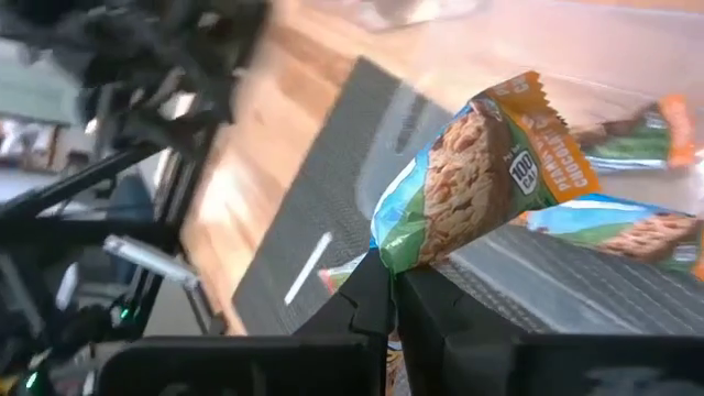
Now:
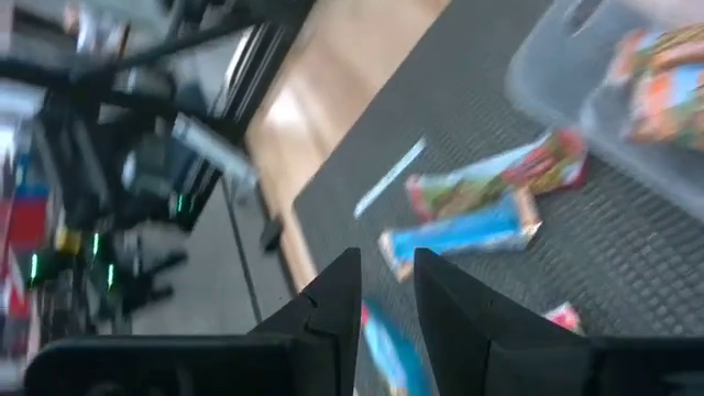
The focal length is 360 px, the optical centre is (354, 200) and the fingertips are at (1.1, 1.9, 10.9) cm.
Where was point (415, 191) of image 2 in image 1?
[328, 280]
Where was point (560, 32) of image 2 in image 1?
[390, 153]
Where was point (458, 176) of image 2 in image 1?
[355, 264]
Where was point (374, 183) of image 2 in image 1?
[296, 273]
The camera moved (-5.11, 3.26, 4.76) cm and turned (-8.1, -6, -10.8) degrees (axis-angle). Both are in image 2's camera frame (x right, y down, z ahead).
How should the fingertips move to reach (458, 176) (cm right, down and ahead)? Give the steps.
Match in image 1: (355, 264)
Lens distortion: small
Corrected for the turn = (355, 264) rotated by (8.1, 6, 10.8) degrees = (385, 215)
Disparity in x = 385 - 458 = -73 px
Pixels from centre = 385 - 354 = 31 px
Depth = (focal length * move right - pixels from centre * move ahead) / disparity = (360 * (-5.11) - 31 * 4.76) / (-73) = (-1839.6 - 147.56) / (-73) = -1987.16 / (-73) = 27.2 cm
Right of the camera = (x - centre x) * depth / focal length = (458 - 354) * 27.2 / 360 = 7.9 cm
Down from the camera = (y - centre y) * depth / focal length = (176 - 200) * 27.2 / 360 = -1.8 cm
From the fingertips = (right, down, depth) - fingertips = (7.9, -1.8, 27.2) - (1.1, 1.9, 10.9) = (6.8, -3.7, 16.3) cm
Between the fingers? no
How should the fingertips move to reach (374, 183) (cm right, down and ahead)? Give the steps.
Match in image 1: (296, 273)
Lens distortion: small
Corrected for the turn = (296, 273) rotated by (8.1, 6, 10.8) degrees = (327, 213)
Disparity in x = 327 - 374 = -47 px
Pixels from centre = 327 - 354 = -27 px
Depth = (focal length * move right - pixels from centre * move ahead) / disparity = (360 * (-5.11) - (-27) * 4.76) / (-47) = (-1839.6 - (-128.52)) / (-47) = -1711.08 / (-47) = 36.4 cm
Right of the camera = (x - centre x) * depth / focal length = (374 - 354) * 36.4 / 360 = 2.0 cm
Down from the camera = (y - centre y) * depth / focal length = (183 - 200) * 36.4 / 360 = -1.7 cm
From the fingertips = (right, down, depth) - fingertips = (2.0, -1.7, 36.4) - (1.1, 1.9, 10.9) = (0.9, -3.6, 25.5) cm
Between the fingers? no
